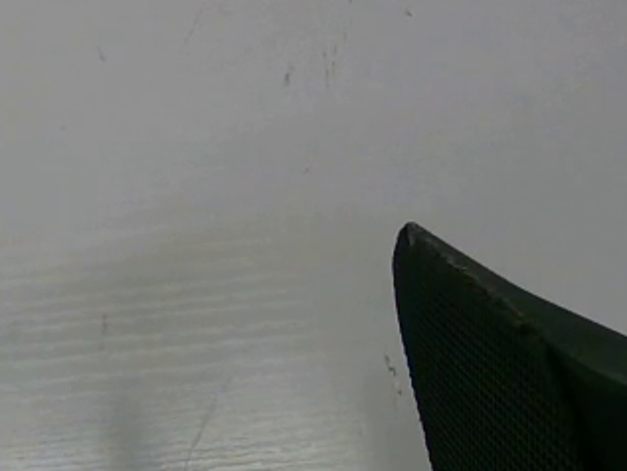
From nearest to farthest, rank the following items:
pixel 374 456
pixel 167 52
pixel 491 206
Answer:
pixel 374 456 < pixel 491 206 < pixel 167 52

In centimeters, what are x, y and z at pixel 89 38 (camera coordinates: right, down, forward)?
(-8.0, -7.1, 26.7)

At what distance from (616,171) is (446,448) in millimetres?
153

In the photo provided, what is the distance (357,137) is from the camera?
0.827 feet

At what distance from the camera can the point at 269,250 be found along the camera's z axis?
237mm

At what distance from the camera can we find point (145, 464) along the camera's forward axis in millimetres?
214

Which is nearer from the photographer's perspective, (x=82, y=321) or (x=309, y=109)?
(x=82, y=321)

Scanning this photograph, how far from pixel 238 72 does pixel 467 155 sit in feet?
0.261

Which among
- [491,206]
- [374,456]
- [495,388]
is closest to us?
[495,388]

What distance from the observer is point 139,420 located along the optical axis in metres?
0.218

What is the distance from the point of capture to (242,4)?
27.2 centimetres

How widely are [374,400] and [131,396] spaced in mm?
67

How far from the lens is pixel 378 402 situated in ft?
0.727

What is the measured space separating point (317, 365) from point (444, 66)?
108 millimetres

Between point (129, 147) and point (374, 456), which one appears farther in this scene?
point (129, 147)

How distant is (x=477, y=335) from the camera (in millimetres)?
109

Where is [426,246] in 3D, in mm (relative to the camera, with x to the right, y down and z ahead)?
(18, 1, 133)

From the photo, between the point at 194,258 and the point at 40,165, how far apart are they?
0.063 meters

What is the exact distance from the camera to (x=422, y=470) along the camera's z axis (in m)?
0.215

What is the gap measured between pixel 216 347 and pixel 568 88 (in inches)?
5.47

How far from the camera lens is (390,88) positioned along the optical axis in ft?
0.850

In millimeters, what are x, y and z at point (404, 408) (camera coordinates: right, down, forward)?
(23, 46, 221)

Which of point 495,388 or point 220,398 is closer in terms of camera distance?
point 495,388
